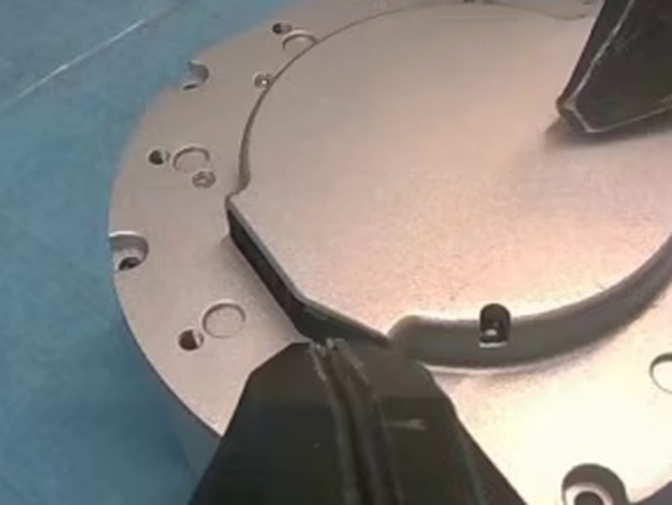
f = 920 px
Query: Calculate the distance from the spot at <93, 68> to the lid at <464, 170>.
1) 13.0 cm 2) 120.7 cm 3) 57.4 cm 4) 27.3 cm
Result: 1
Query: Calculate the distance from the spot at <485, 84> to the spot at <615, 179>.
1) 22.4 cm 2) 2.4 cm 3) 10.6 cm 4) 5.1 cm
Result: 2
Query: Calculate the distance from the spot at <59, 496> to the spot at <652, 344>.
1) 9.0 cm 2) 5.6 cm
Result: 1
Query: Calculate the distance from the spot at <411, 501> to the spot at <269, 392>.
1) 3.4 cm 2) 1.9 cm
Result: 2
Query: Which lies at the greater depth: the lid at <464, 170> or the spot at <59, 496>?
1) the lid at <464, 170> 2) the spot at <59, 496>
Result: 2
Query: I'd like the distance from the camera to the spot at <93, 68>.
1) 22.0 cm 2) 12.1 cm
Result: 1
